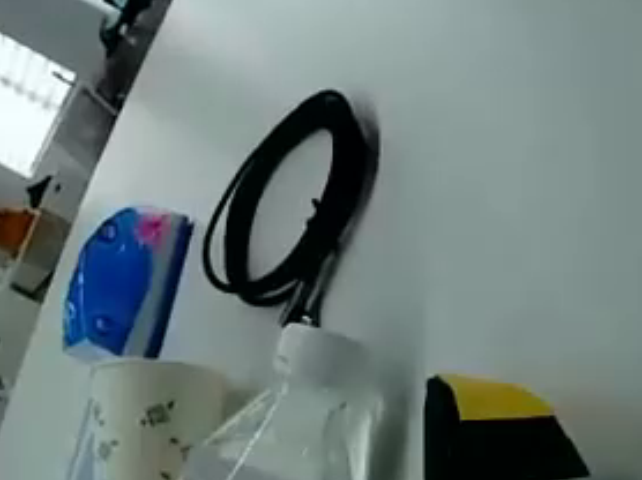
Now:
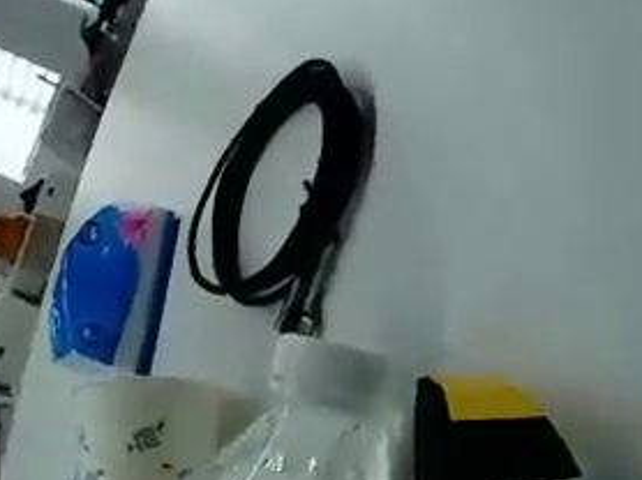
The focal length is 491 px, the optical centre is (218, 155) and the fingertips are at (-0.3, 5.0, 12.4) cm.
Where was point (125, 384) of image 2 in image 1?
[140, 366]
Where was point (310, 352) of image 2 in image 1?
[310, 339]
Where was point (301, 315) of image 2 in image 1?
[302, 314]
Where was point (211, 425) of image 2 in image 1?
[215, 407]
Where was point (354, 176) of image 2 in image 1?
[357, 195]
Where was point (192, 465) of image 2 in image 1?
[196, 441]
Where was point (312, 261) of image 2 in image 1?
[315, 268]
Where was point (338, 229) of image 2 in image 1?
[339, 241]
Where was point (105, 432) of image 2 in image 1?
[120, 407]
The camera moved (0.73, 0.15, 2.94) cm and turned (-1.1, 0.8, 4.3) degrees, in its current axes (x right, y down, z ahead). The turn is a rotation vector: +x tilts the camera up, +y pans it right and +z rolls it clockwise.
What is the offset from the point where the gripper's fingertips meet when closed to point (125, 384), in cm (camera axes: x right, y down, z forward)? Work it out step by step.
Match in image 1: (140, 366)
Lens distortion: too large to triangulate
Estimated depth ≈ 19.2 cm
Right of the camera ≈ -4.0 cm
Down from the camera ≈ 9.8 cm
From the fingertips = (right, down, depth) - fingertips = (-4.0, 9.8, 19.2) - (-0.3, 5.0, 12.4) = (-3.7, 4.8, 6.8) cm
Between the fingers? no
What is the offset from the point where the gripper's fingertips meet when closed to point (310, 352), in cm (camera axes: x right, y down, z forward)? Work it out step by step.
Match in image 1: (310, 339)
Lens distortion: significant, but it mostly cancels in the depth
Corrected for the turn = (310, 339) rotated by (1.1, -0.8, -4.3) degrees = (315, 321)
Parallax in y = 321 - 352 = -31 px
Pixels from centre = 321 - 155 = 166 px
Depth = (focal length * move down - pixels from centre * move ahead) / parallax = (491 * 0.15 - 166 * 2.94) / (-31) = (73.65 - 488.04) / (-31) = -414.39 / (-31) = 13.4 cm
Right of the camera ≈ 2.7 cm
Down from the camera ≈ 5.8 cm
From the fingertips = (right, down, depth) - fingertips = (2.7, 5.8, 13.4) - (-0.3, 5.0, 12.4) = (3.0, 0.8, 1.0) cm
Between the fingers? maybe
